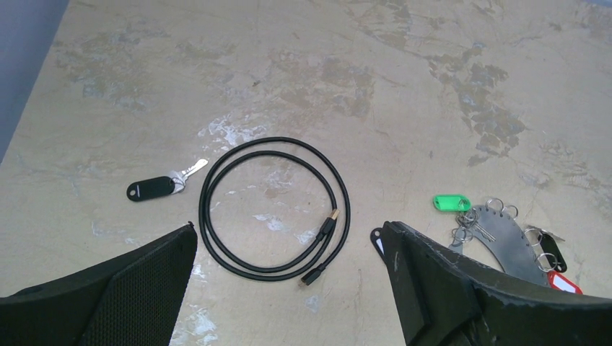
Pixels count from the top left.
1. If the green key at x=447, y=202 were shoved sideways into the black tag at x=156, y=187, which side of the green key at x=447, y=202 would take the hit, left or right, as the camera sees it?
left
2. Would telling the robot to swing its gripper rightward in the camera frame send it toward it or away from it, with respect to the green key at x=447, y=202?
toward it
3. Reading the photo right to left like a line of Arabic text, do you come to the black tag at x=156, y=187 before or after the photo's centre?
after
